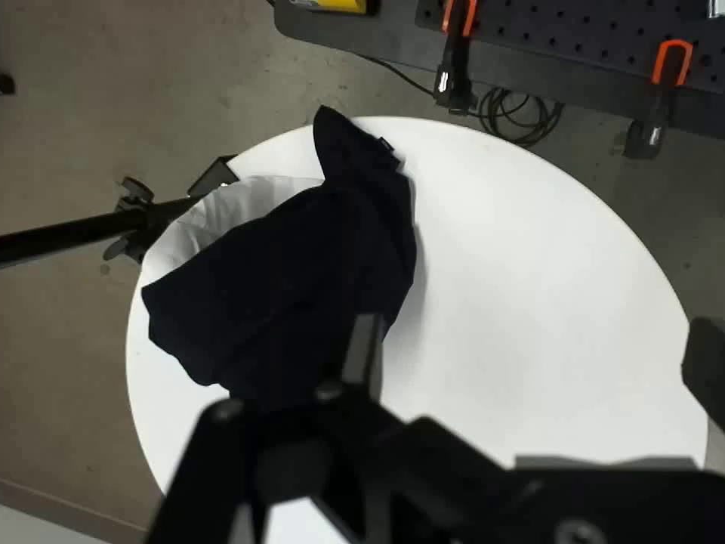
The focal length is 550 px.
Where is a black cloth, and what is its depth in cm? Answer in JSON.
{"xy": [254, 308], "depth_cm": 57.1}
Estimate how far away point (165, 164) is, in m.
1.690
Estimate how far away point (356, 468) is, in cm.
10.0
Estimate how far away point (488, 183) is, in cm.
70.1
